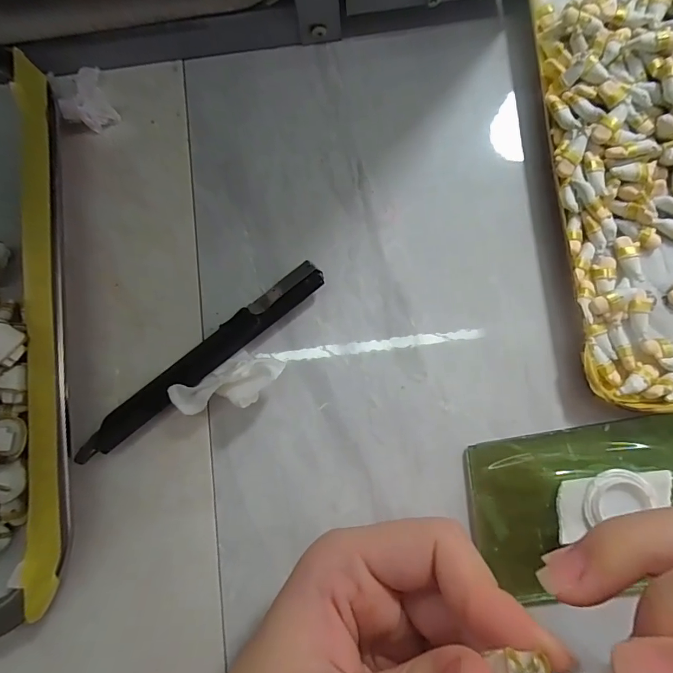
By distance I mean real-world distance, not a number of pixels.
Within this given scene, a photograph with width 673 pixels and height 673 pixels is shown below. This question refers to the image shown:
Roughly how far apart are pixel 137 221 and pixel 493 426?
7.74 inches

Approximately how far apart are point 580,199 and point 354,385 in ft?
0.426

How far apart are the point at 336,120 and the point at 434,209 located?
0.068 metres

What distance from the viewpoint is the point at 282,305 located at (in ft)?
0.621

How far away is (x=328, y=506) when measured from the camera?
188mm

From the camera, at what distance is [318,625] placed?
12.6cm

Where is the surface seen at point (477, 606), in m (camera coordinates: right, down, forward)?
(0.036, 0.069, 0.109)

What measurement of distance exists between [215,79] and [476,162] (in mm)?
139

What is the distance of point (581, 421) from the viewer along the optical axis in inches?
7.39

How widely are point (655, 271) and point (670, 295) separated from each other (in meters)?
0.012

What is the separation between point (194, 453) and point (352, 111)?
0.182m

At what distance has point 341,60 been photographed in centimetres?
21.8

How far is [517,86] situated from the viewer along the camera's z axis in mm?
211

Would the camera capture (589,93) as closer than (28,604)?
No

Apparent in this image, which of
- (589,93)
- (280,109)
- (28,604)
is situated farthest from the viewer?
(280,109)

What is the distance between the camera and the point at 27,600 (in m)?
0.166

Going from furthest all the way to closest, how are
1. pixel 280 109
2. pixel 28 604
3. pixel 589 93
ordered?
pixel 280 109, pixel 589 93, pixel 28 604

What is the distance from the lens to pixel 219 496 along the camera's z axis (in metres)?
0.190

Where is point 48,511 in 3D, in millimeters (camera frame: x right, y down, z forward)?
(-114, 69, 169)

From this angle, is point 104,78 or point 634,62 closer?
point 634,62

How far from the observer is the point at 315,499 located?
0.619 feet

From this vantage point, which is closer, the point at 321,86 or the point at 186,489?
the point at 186,489

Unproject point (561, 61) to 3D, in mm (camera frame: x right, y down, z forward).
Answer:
(106, -130, 200)
